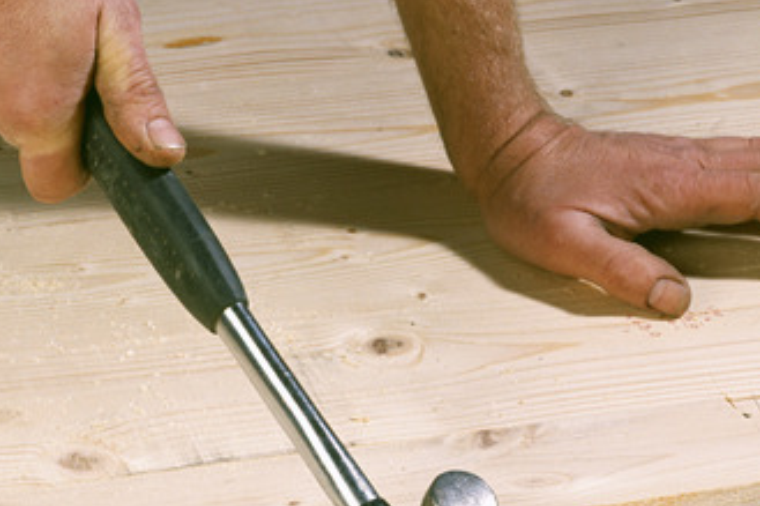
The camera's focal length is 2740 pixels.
Operator: From where this photo was taken, how far away is the hammer handle at column 215, row 301 (metres)?
Robot: approx. 1.17 m
Operator: Any idea how far the surface at column 88, row 428 is from the hammer handle at column 215, row 301 (metres)?
Robot: approx. 0.18 m
Operator: What's the depth of the metal hammer shaft in this frame (metres)?
Robot: approx. 1.16 m
Operator: How far is the black rubber grip from me, looking through this camera (metres)?
Robot: approx. 1.17 m
